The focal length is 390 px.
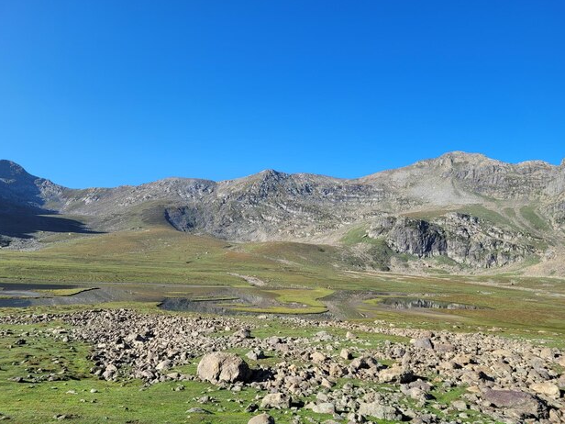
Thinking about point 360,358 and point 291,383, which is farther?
point 360,358

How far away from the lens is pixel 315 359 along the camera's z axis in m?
34.2

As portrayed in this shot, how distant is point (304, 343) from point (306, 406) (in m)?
19.7

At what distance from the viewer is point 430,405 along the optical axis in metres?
24.4

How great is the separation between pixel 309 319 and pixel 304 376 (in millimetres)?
49407

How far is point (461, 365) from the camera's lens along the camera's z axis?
33264 millimetres

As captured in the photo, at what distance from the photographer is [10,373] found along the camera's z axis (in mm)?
27718

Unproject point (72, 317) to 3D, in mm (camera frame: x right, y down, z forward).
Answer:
(-31865, 16047, 59727)

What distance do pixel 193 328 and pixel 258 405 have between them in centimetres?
3078

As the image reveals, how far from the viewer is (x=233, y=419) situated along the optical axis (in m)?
20.1

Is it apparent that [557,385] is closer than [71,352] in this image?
Yes

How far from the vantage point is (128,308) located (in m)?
76.2

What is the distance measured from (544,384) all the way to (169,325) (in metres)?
43.1

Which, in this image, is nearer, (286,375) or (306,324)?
(286,375)

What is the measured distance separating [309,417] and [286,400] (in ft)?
7.49

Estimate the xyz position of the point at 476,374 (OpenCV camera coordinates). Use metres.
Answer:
(14.81, 12.47, 30.00)

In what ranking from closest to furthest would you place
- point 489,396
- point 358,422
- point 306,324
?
point 358,422, point 489,396, point 306,324

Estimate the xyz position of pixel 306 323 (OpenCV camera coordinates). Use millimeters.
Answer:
(4103, 18911, 66350)

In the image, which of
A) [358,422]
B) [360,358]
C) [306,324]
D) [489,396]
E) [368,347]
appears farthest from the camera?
[306,324]

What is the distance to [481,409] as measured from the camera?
23.7 meters

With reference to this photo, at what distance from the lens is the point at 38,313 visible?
62727 millimetres

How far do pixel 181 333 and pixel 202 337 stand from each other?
3.65 m

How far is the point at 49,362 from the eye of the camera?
104 ft
